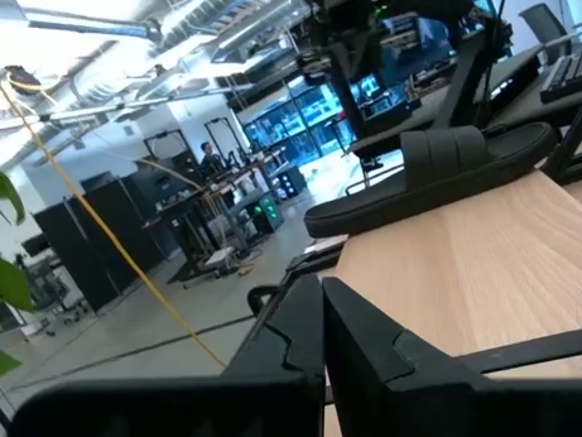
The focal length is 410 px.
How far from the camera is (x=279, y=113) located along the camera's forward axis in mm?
5060

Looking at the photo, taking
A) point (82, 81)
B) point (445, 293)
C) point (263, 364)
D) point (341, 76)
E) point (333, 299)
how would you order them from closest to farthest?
point (263, 364) → point (333, 299) → point (445, 293) → point (341, 76) → point (82, 81)

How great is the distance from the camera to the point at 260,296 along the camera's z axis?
0.831 meters

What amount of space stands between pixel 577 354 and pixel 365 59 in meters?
0.489

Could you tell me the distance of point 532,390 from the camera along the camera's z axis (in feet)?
0.111

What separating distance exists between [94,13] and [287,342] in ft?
15.091

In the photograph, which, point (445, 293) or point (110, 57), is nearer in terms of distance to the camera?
point (445, 293)

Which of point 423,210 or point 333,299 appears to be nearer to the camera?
point 333,299

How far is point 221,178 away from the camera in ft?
16.728

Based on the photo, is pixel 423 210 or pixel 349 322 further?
pixel 423 210

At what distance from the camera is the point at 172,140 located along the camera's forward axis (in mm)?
5092

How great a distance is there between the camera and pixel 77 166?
4.772 meters

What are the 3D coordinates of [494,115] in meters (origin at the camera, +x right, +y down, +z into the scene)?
(0.530, -0.269, 1.072)

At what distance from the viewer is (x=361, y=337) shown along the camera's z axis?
0.071 m

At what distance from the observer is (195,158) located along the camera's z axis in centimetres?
510.8

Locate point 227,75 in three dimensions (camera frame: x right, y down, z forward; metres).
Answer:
(-0.807, -1.821, 5.176)

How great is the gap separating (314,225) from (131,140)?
195.97 inches

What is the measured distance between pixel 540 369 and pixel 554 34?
412.0cm

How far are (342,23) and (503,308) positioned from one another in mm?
479

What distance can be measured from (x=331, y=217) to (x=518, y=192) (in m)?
0.200

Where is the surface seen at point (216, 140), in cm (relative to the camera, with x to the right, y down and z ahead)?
(-95.0, -98.5, 517.9)

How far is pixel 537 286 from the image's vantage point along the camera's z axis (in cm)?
23.7

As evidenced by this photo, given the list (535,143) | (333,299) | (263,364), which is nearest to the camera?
(263,364)
